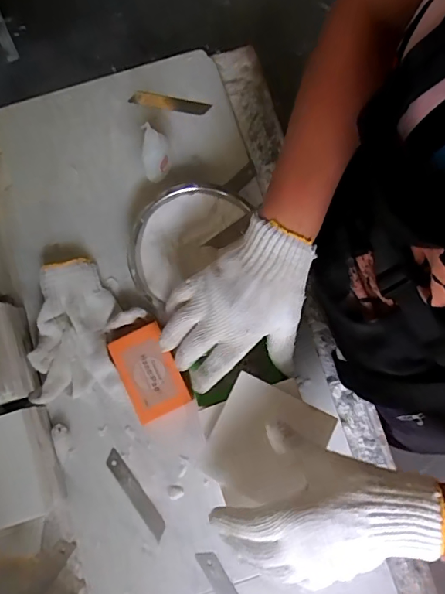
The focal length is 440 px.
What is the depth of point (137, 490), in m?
0.468
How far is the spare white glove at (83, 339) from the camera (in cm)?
49.3
